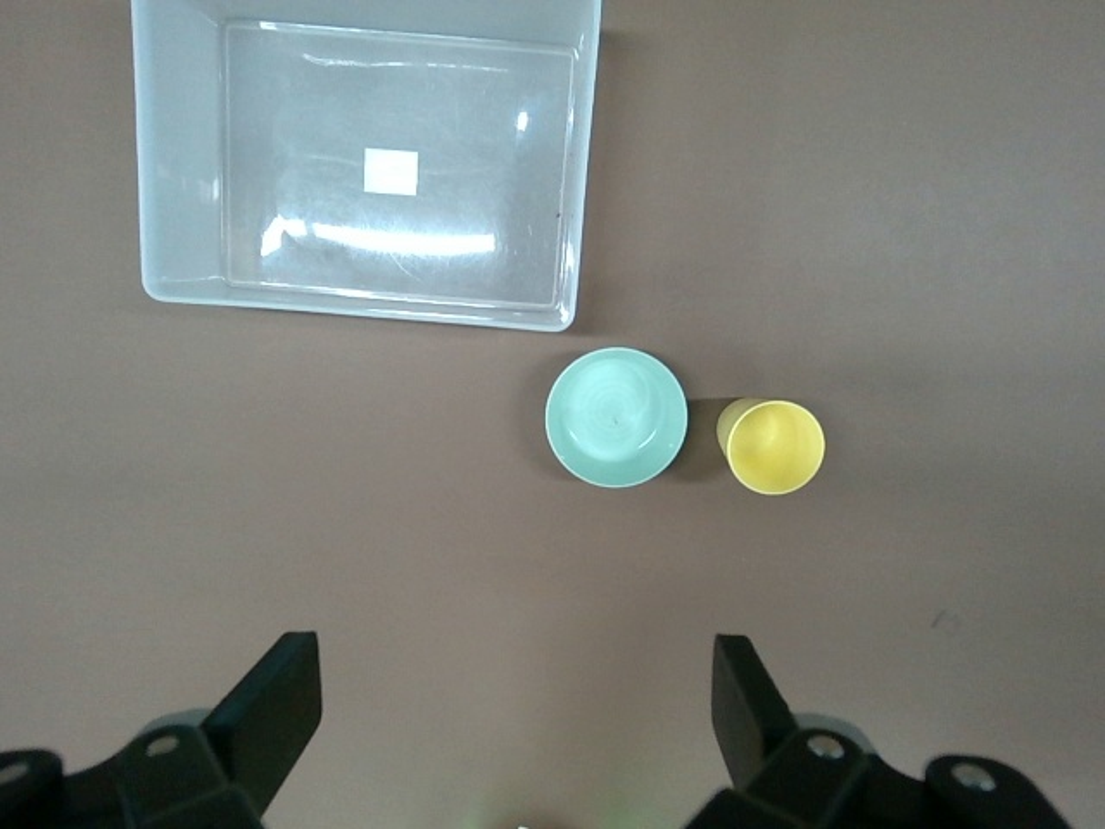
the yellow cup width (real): 8.6 cm
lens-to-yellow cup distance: 57.6 cm
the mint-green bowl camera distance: 60.5 cm
